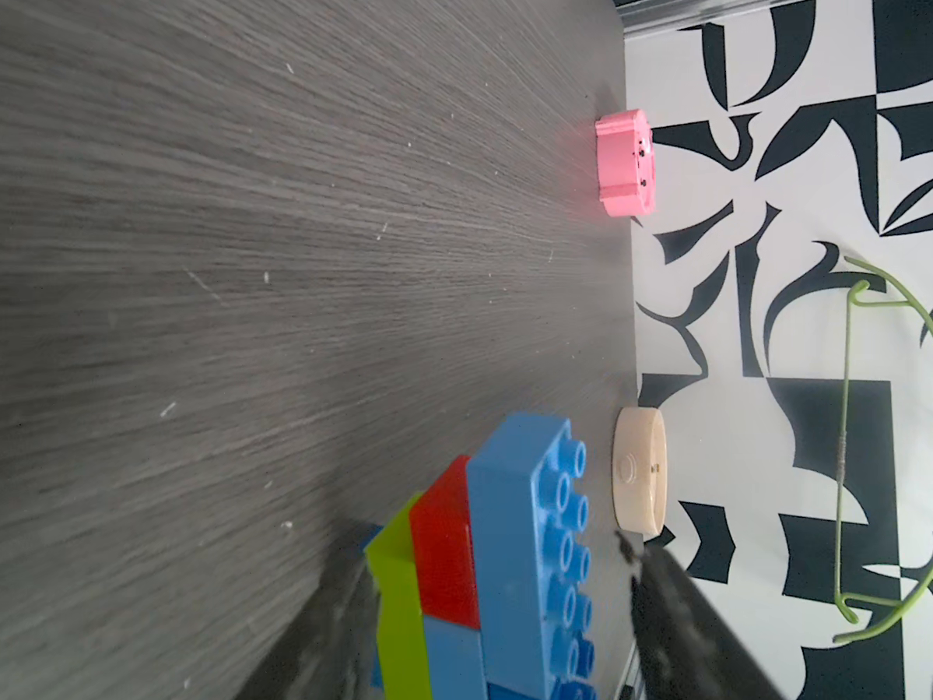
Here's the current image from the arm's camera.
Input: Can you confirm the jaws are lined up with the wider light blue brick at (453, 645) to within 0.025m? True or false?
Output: False.
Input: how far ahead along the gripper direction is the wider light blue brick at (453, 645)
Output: The wider light blue brick at (453, 645) is 24mm ahead.
